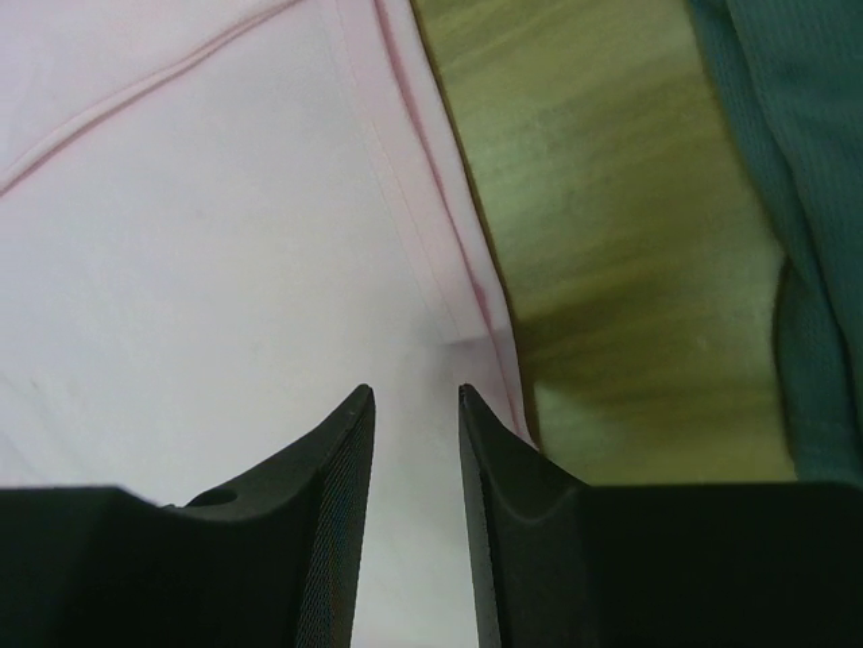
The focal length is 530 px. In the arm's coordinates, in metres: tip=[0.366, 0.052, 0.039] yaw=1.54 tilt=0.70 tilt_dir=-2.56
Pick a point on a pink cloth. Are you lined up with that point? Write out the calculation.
Pink cloth: pixel (240, 235)
Spot straight below the gripper: (445, 369)
Error right in the picture ~ -0.078 m
Error up in the picture ~ 0.039 m
Picture right, in the arm's axes = (cos(yaw), sin(yaw)) = (cos(1.54), sin(1.54)) = (0.031, 1.000)
Picture up, in the arm's axes = (-sin(yaw), cos(yaw)) = (-1.000, 0.031)
Move = error right * picture right + error up * picture up = -0.078 * (0.031, 1.000) + 0.039 * (-1.000, 0.031) = (-0.041, -0.077) m
Target = tip + move = (0.366, 0.052) + (-0.041, -0.077) = (0.325, -0.025) m
Distance to move = sqrt((-0.041)**2 + (-0.077)**2) = 0.087 m
Lined up (within 0.02 m)? 0.087 >= 0.02, so no
